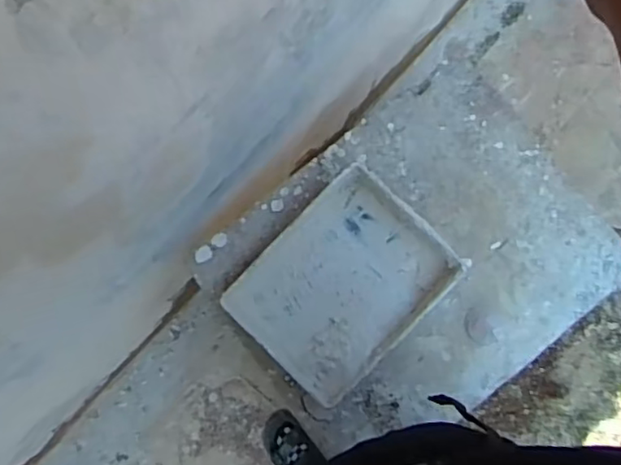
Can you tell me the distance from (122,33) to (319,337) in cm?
67.8

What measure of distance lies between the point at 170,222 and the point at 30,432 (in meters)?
0.69

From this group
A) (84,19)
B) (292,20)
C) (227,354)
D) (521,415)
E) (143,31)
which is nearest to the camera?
(84,19)

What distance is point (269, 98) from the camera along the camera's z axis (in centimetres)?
104.8

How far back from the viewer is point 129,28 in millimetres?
618

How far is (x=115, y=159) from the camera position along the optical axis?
0.79 metres

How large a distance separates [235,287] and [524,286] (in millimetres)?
548

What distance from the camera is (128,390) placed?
5.458 ft

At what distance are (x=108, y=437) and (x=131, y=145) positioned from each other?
112.7 cm

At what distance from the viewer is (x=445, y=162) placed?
1.20m

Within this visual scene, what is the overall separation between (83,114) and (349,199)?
0.62 metres

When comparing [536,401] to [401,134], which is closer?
[401,134]

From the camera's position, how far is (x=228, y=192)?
1264 mm

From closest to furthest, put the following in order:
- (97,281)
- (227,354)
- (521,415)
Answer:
(97,281), (227,354), (521,415)

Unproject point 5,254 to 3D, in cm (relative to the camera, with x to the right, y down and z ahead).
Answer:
(-37.5, 2.7, 76.1)

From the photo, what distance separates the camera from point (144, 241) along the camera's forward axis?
106.4 centimetres

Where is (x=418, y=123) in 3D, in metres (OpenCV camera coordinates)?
(0.210, -0.213, 1.207)

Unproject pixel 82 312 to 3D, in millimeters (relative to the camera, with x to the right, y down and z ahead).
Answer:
(-397, 139, 1079)

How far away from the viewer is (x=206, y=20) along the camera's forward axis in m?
0.73

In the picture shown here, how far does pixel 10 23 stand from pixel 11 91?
3.14 inches

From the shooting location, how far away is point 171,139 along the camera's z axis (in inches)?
34.00

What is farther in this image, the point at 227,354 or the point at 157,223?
the point at 227,354
